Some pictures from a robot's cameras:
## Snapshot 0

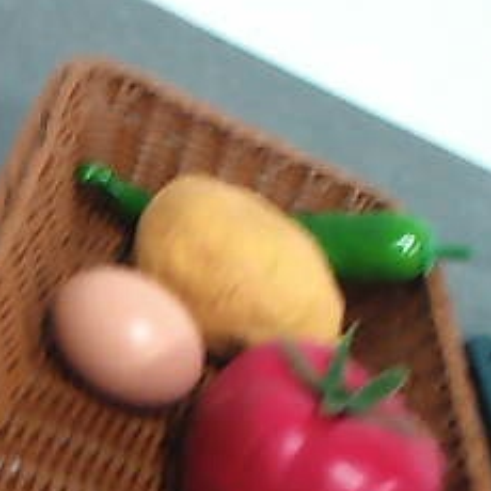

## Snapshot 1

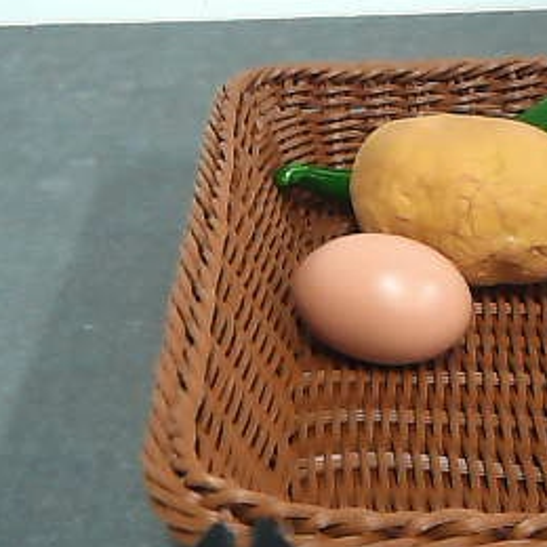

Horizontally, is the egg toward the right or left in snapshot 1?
Right.

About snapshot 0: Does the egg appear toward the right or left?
Left.

